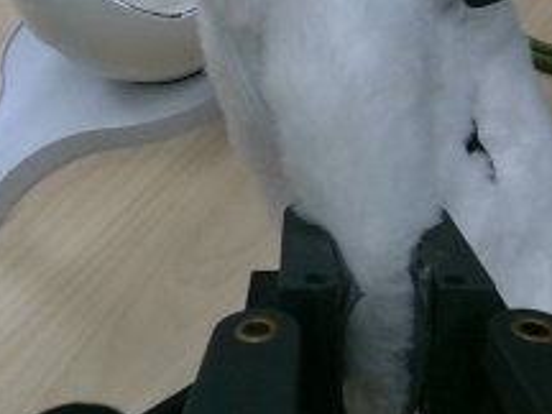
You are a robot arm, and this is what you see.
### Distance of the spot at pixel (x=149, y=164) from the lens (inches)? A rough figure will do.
12 inches

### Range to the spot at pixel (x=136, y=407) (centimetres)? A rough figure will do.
22 centimetres

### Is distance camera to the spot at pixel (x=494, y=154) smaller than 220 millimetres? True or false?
True

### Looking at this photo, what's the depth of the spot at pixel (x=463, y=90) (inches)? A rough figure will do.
6 inches

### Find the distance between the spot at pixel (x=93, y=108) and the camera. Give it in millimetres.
305 millimetres

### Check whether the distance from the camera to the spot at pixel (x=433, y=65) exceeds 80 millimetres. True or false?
True

